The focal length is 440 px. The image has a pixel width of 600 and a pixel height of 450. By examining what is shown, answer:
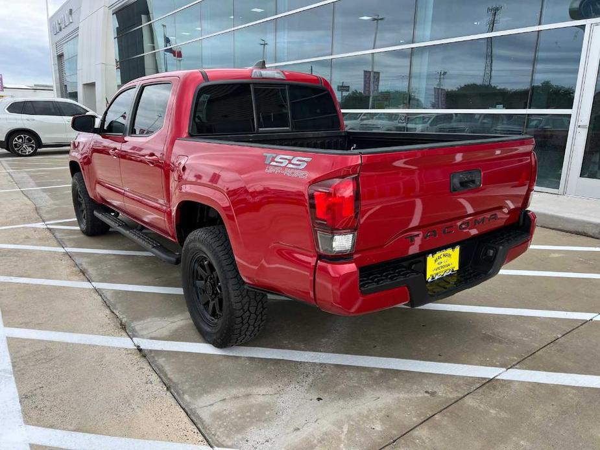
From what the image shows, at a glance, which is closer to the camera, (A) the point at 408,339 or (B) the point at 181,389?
(B) the point at 181,389

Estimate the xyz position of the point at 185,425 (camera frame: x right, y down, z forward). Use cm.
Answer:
(-60, 105, 231)

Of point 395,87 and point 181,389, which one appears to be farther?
point 395,87

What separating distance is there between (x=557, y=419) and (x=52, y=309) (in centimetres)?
366

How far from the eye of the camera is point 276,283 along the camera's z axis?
8.11 feet

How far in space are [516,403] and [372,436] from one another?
90cm

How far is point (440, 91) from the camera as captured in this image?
9.23m

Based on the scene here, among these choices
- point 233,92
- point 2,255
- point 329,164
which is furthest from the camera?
point 2,255

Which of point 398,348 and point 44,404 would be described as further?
point 398,348

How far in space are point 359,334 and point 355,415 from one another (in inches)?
36.2

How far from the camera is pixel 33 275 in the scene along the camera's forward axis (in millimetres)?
4418

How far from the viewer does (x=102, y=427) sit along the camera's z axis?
232cm

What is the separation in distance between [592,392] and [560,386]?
168 mm

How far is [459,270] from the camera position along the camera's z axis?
2871mm

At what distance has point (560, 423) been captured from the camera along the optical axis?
2332 mm

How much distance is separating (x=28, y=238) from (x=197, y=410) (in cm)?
442

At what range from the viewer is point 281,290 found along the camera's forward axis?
248 centimetres

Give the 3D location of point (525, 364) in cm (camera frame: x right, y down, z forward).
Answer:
(146, 91, 288)

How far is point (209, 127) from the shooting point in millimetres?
3475

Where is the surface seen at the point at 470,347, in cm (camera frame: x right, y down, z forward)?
(119, 86, 310)

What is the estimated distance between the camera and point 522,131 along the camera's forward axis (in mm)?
7883

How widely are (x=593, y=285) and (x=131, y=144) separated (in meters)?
4.46

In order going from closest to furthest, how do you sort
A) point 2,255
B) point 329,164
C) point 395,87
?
1. point 329,164
2. point 2,255
3. point 395,87
